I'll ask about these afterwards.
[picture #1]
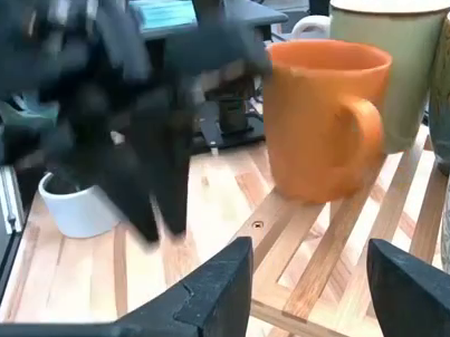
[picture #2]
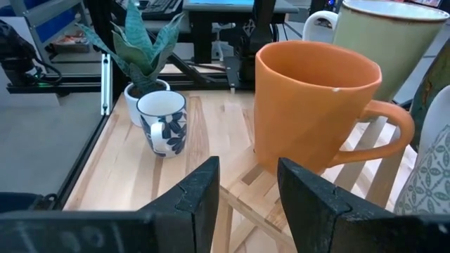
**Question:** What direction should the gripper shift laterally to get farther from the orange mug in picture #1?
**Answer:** left

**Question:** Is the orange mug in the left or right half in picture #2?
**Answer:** right

